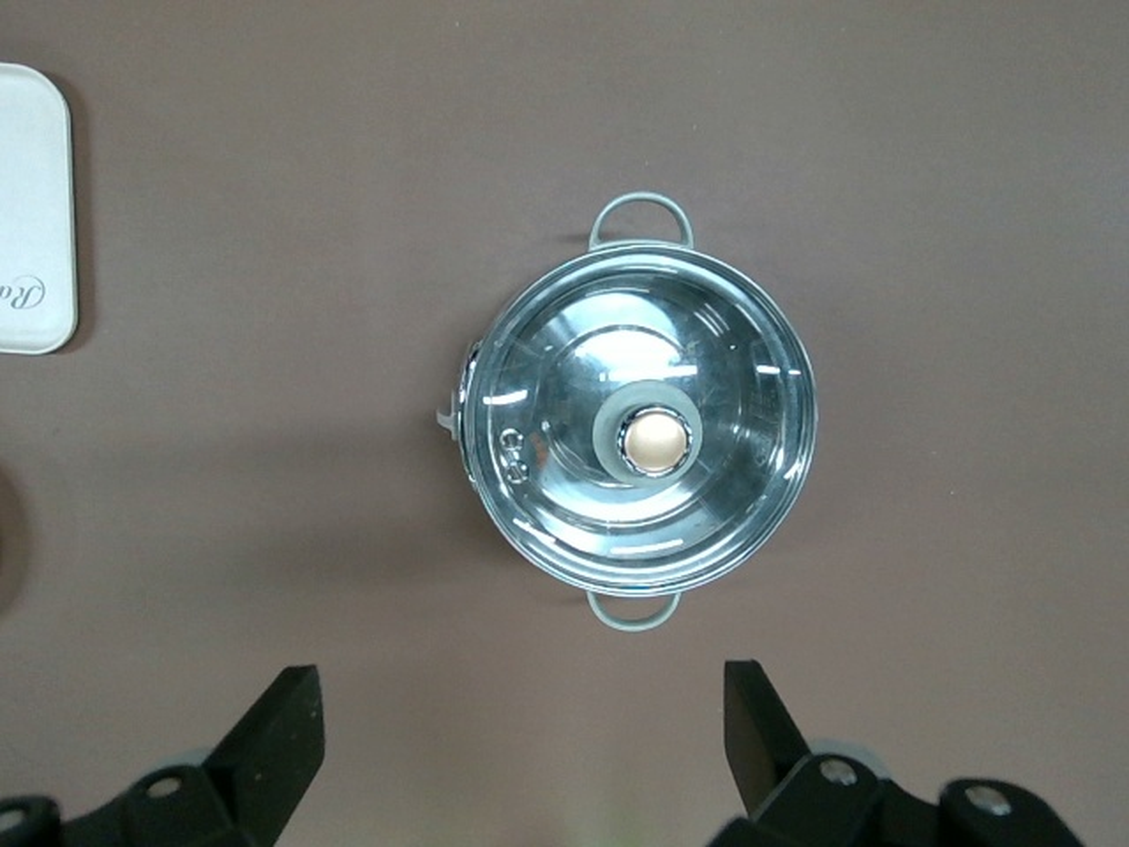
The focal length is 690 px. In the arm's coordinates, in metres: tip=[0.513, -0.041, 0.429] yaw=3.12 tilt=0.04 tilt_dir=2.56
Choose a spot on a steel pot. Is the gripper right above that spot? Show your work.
Steel pot: pixel (628, 422)
Going straight down, the gripper lands at: (533, 442)
Offset right in the image ≈ 0.058 m
Offset up in the image ≈ 0.026 m
Image right, in the arm's axes = (cos(yaw), sin(yaw)) = (cos(3.12), sin(3.12)) = (-1.000, 0.022)
Image up, in the arm's axes = (-sin(yaw), cos(yaw)) = (-0.022, -1.000)
Move = offset right × image right + offset up × image up = 0.058 × (-1.000, 0.022) + 0.026 × (-0.022, -1.000) = (-0.059, -0.025) m
Goal = tip + move = (0.513, -0.041) + (-0.059, -0.025) = (0.454, -0.066) m
Length of the move = √((-0.059)² + (-0.025)²) = 0.064 m
Lined up (within 0.02 m)? 0.064 ≥ 0.02, so no
